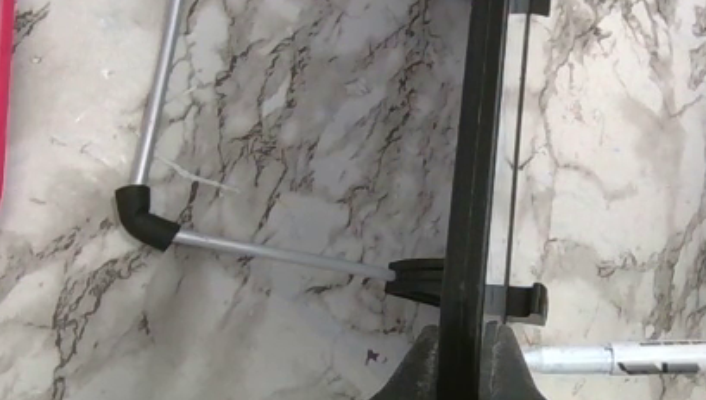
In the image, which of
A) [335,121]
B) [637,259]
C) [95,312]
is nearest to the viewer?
[95,312]

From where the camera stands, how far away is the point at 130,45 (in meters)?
0.294

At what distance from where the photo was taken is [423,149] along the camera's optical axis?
1.096 feet

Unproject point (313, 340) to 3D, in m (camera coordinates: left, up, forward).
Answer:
(0.014, -0.054, 0.290)

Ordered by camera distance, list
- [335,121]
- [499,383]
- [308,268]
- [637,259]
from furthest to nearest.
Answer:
[637,259] → [335,121] → [308,268] → [499,383]

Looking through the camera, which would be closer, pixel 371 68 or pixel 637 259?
pixel 371 68

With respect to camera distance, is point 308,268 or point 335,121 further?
point 335,121

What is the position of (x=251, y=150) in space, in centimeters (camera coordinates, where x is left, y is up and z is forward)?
(3.7, 1.8, 30.1)

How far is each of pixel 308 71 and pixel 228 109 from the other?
39 mm

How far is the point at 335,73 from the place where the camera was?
0.326m

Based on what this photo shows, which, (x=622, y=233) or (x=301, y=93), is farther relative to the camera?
(x=622, y=233)

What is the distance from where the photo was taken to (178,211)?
0.930ft

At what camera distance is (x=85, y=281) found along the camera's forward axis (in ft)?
0.867

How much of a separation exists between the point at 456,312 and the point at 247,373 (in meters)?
0.179

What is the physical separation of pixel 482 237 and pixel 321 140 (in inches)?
8.35

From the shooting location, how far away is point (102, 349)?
0.853ft

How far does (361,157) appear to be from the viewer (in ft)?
1.051

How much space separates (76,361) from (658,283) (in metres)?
0.274

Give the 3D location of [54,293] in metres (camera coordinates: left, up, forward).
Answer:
(0.093, -0.031, 0.260)

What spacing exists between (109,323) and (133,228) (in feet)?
0.107

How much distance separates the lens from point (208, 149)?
29.4 cm

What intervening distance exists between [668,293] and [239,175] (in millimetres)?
230

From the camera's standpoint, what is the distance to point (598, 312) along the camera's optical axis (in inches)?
13.81
